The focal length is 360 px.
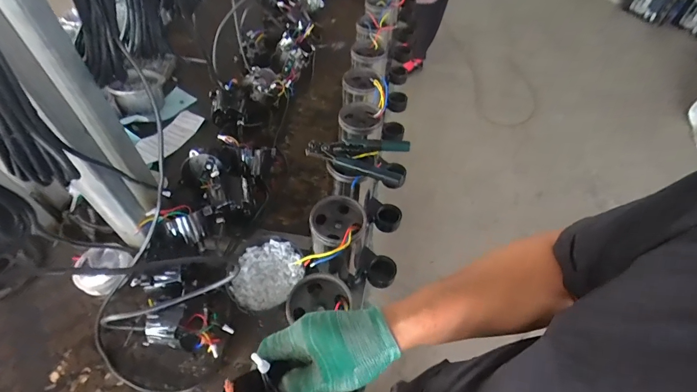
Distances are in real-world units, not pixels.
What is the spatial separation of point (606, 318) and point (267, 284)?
535mm

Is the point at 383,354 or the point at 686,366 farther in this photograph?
the point at 383,354

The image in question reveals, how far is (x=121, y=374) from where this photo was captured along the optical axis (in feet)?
1.923

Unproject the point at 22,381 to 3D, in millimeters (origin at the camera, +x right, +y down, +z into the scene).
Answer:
(-523, 299, 574)

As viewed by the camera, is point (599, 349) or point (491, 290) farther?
point (491, 290)

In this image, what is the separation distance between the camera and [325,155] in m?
0.638

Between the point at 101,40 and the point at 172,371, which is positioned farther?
the point at 172,371

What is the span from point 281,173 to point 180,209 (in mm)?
245

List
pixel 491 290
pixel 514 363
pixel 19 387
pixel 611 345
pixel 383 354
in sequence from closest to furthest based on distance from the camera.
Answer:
1. pixel 611 345
2. pixel 514 363
3. pixel 383 354
4. pixel 491 290
5. pixel 19 387

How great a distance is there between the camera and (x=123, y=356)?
0.601m

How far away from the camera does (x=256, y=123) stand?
949mm

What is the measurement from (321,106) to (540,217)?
4.506ft

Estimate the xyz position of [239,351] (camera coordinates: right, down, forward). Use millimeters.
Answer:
(-188, 269, 618)

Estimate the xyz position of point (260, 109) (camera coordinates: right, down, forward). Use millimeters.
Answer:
(-238, -236, 971)

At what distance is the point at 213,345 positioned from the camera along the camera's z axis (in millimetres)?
606

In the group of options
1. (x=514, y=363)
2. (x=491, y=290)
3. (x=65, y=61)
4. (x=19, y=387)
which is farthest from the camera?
(x=19, y=387)

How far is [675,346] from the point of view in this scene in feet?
0.632

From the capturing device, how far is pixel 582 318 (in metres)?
0.250

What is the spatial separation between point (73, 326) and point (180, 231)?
23.3 cm

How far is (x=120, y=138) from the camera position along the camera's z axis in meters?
0.575

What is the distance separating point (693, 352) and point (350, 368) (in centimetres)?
23.7

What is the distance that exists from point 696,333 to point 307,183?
714 millimetres

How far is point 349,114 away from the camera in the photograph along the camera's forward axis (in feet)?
2.513
